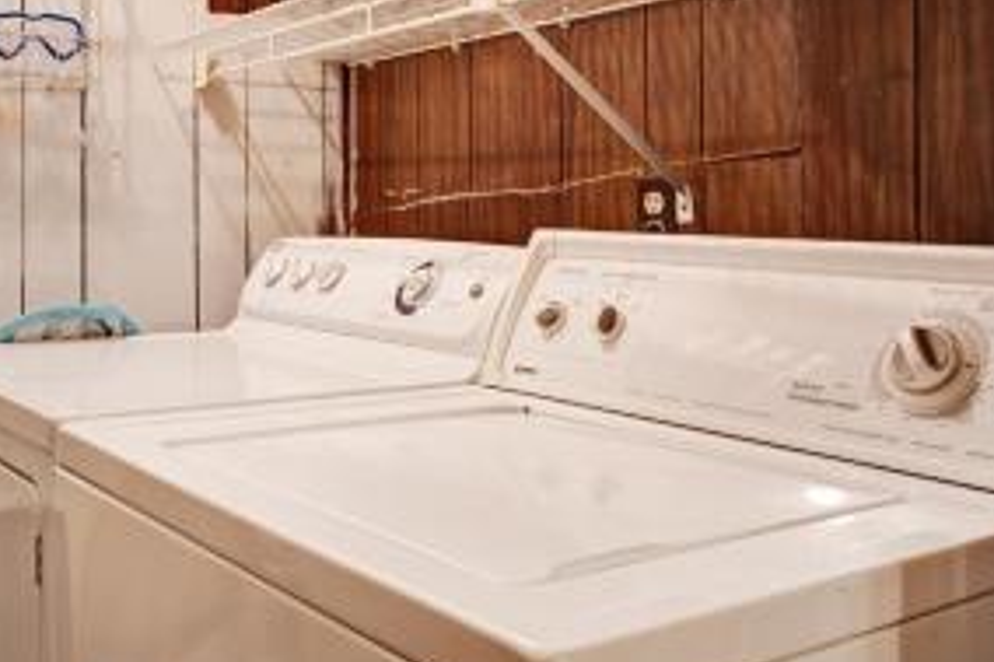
Operator: What's the z-distance of the shelf wall anchor @ (603, 110) from the camera?
[a] 3.38 m
[b] 1.86 m
[c] 6.15 m
Robot: b
